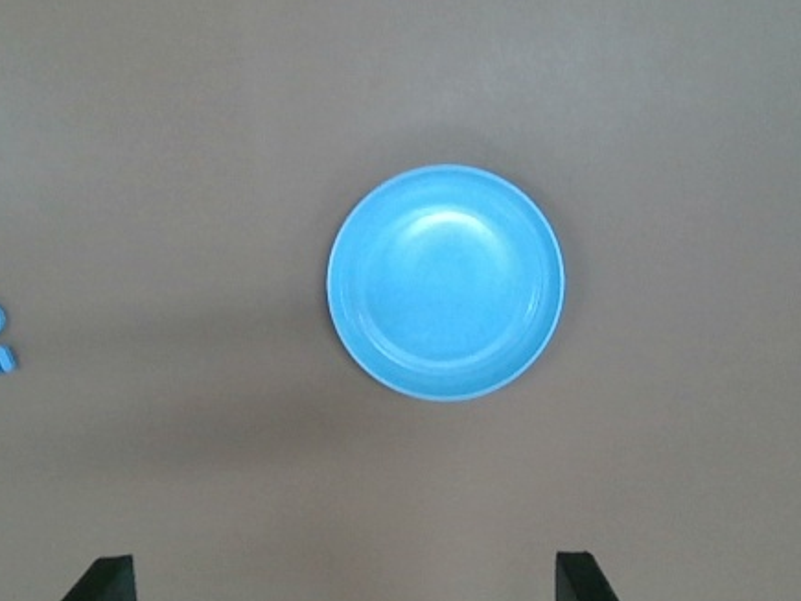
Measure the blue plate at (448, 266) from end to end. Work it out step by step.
True size ≈ 19.7 cm
Edges: (328, 282), (564, 282)
Size in pixels = 564 − 328 = 236 px
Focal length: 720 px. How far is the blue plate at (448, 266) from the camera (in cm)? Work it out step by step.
Depth = focal length × true size ÷ size in pixels = 720 × 19.7 ÷ 236 = 60.1 cm
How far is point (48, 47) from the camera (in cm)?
59.1
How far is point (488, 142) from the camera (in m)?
0.598
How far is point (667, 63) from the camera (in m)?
0.583
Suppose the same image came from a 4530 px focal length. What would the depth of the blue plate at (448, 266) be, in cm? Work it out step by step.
Depth = focal length × true size ÷ size in pixels = 4530 × 19.7 ÷ 236 = 378.1 cm
